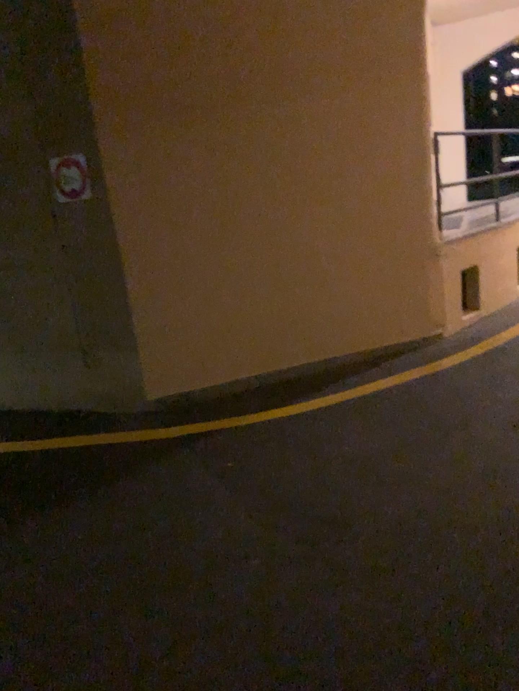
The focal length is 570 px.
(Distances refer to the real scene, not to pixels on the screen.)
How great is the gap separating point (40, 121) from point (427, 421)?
10.4 feet

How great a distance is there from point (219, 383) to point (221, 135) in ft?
6.12

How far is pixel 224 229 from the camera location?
4297 millimetres

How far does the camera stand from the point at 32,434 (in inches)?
162

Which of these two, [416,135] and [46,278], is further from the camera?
[416,135]

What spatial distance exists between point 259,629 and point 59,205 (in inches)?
121

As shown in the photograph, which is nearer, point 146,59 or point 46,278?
point 146,59

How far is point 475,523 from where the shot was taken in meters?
2.43

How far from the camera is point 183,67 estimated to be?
13.0 ft

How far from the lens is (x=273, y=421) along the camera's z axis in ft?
12.5

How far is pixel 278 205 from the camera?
444 centimetres

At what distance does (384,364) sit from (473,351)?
2.34ft

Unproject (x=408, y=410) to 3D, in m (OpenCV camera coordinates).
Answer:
(0.96, 0.46, 3.66)

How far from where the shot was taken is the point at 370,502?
271 centimetres

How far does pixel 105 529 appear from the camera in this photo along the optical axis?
9.18ft

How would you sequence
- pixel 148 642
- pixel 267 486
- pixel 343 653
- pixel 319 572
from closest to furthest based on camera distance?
pixel 343 653 < pixel 148 642 < pixel 319 572 < pixel 267 486

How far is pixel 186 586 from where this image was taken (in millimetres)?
2307

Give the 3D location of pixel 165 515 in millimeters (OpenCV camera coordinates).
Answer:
(-465, 885, 2844)

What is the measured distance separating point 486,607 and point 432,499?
71 centimetres

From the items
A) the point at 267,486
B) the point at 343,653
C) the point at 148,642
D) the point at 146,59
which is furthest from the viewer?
the point at 146,59

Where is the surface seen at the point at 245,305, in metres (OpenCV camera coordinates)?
(-0.10, -0.26, 4.48)

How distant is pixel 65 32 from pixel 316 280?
8.16 ft

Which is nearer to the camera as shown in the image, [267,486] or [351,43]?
[267,486]
